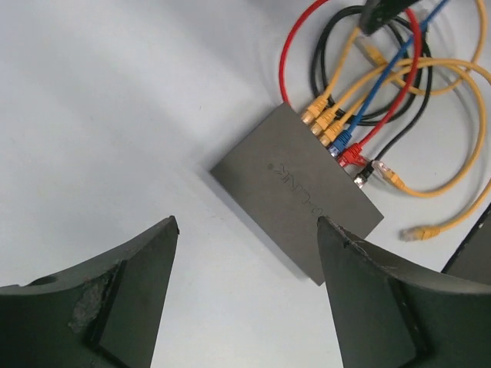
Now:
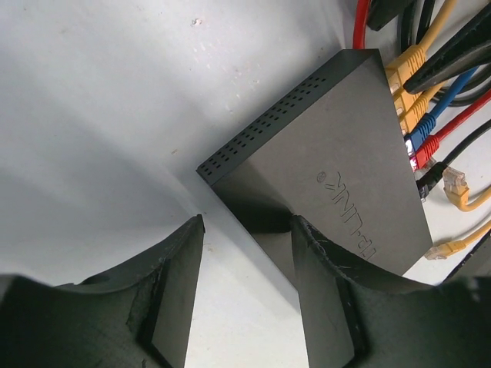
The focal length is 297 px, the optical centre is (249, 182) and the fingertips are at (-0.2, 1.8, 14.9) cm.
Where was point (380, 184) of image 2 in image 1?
[314, 170]
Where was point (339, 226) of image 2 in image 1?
[293, 197]
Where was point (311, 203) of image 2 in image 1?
[268, 182]
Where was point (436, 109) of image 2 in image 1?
[350, 127]
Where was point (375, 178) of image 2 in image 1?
[308, 167]
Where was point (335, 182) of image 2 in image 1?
[281, 169]
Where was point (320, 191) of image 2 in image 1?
[272, 175]
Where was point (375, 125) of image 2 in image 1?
[297, 138]
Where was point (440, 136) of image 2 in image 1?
[361, 143]
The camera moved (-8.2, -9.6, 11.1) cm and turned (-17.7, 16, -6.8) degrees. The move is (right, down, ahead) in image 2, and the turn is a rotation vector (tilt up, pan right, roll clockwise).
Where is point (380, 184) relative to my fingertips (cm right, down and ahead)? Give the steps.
Match in image 1: (314, 170)
Lens distortion: small
Without the rotation = (314, 170) rotated by (17.7, -16, 6.8) degrees = (238, 78)
Shift in x = 238 - 380 = -142 px
Pixels from centre = 238 - 249 = -11 px
Depth = (focal length × move right - pixels from centre × move ahead) / shift = (297 × (-8.2) - (-11) × 11.1) / (-142) = (-2435.4 - (-122.1)) / (-142) = -2313.3 / (-142) = 16.3 cm
Right of the camera = (x - centre x) × depth / focal length = (380 - 249) × 16.3 / 297 = 7.2 cm
Down from the camera = (y - centre y) × depth / focal length = (184 - 182) × 16.3 / 297 = 0.1 cm
From the fingertips = (right, down, depth) - fingertips = (7.2, 0.1, 16.3) - (-0.2, 1.8, 14.9) = (7.4, -1.7, 1.4) cm
Between the fingers? no
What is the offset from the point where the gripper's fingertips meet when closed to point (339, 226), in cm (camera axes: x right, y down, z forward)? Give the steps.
Match in image 1: (293, 197)
Lens distortion: small
Without the rotation = (293, 197) rotated by (17.7, -16, 6.8) degrees = (213, 103)
Shift in x = 213 - 339 = -126 px
Pixels from centre = 213 - 249 = -36 px
Depth = (focal length × move right - pixels from centre × move ahead) / shift = (297 × (-8.2) - (-36) × 11.1) / (-126) = (-2435.4 - (-399.6)) / (-126) = -2035.8 / (-126) = 16.2 cm
Right of the camera = (x - centre x) × depth / focal length = (339 - 249) × 16.2 / 297 = 4.9 cm
Down from the camera = (y - centre y) × depth / focal length = (226 - 182) × 16.2 / 297 = 2.4 cm
From the fingertips = (right, down, depth) - fingertips = (4.9, 2.4, 16.2) - (-0.2, 1.8, 14.9) = (5.1, 0.6, 1.3) cm
Between the fingers? no
